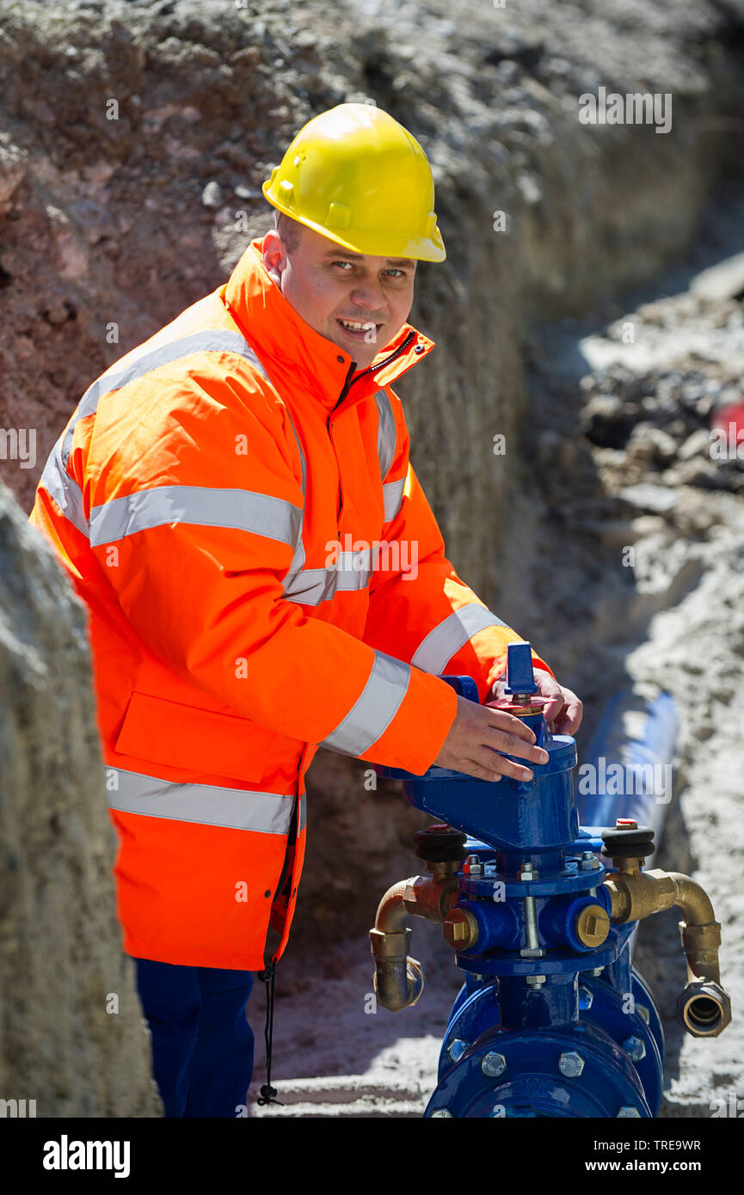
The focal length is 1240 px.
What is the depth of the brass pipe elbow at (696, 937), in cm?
258.8
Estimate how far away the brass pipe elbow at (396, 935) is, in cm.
256.6
